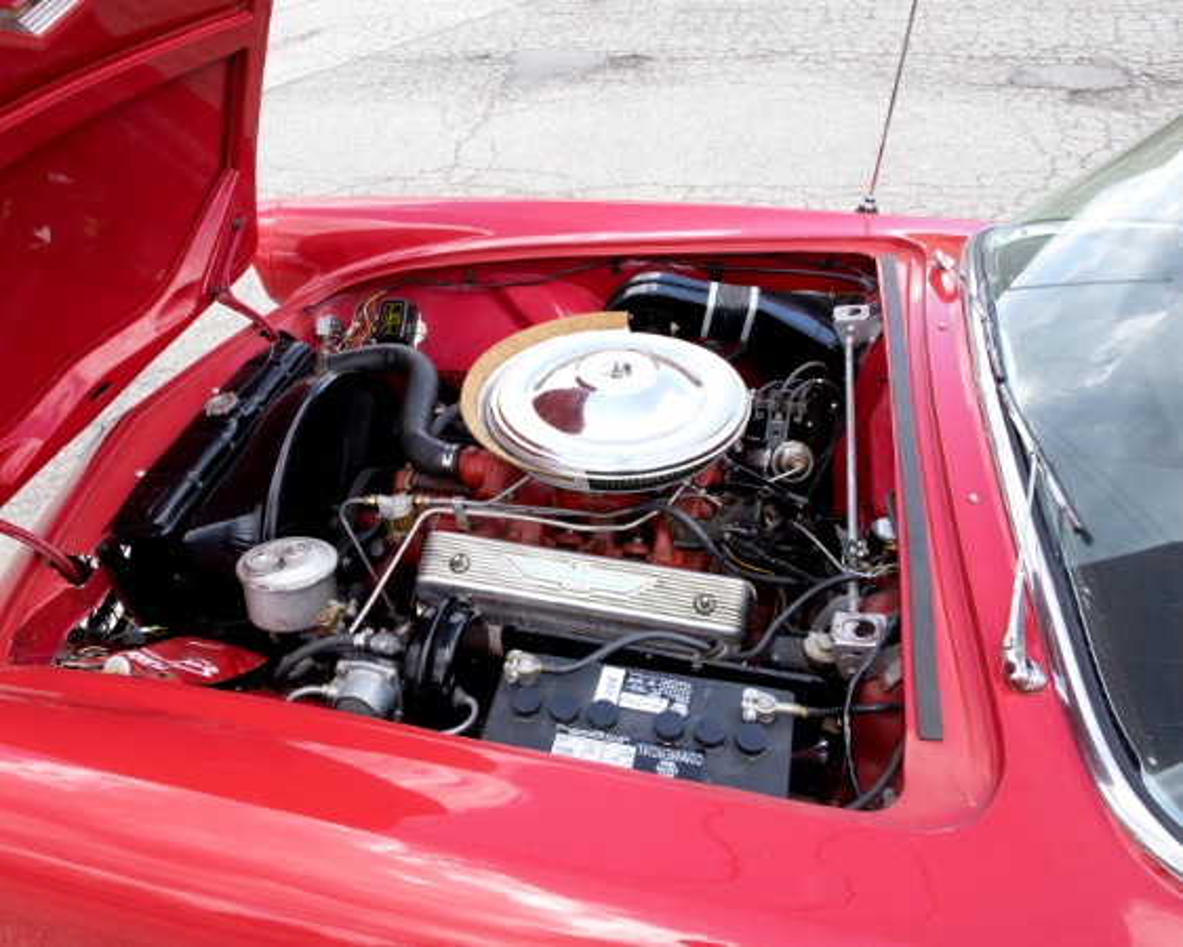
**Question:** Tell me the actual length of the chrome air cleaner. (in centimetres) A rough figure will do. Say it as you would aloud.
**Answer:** Thirty centimetres

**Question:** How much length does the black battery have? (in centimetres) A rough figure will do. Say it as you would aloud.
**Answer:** Twenty-eight centimetres

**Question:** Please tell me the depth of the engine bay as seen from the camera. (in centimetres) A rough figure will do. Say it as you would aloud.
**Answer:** One hundred fifty-five centimetres

